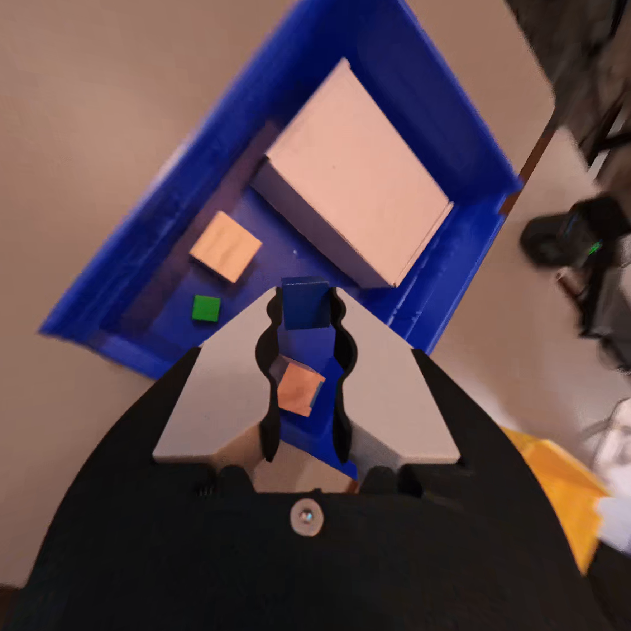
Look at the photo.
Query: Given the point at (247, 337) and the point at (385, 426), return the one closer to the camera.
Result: point at (385, 426)
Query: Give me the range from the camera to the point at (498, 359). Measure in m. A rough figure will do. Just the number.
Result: 0.43
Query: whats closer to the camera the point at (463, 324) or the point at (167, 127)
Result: point at (167, 127)
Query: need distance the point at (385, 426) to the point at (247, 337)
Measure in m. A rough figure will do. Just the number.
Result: 0.05
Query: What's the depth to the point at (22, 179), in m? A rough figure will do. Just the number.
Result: 0.19
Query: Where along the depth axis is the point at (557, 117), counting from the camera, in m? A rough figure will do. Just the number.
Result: 1.52
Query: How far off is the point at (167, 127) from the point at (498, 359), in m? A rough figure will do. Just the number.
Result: 0.49
